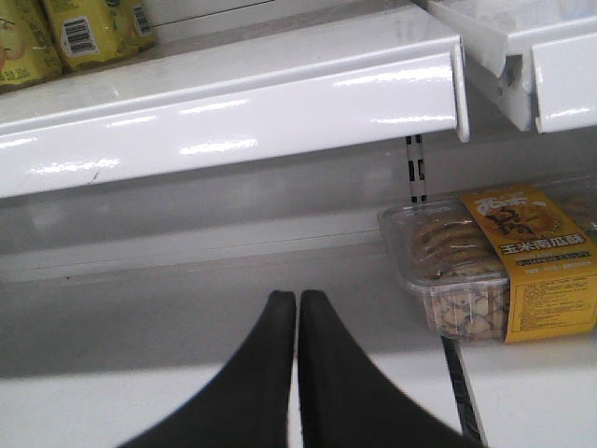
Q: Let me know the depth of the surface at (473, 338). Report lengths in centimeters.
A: Roughly 41.9 centimeters.
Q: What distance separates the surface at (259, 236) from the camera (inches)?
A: Somewhere near 25.1 inches.
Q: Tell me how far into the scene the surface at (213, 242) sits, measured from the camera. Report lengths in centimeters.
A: That's 65.1 centimeters.
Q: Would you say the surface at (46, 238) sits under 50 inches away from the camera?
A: yes
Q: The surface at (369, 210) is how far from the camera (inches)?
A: It's about 23.4 inches away.
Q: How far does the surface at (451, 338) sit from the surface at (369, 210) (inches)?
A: About 8.3 inches, straight-line.
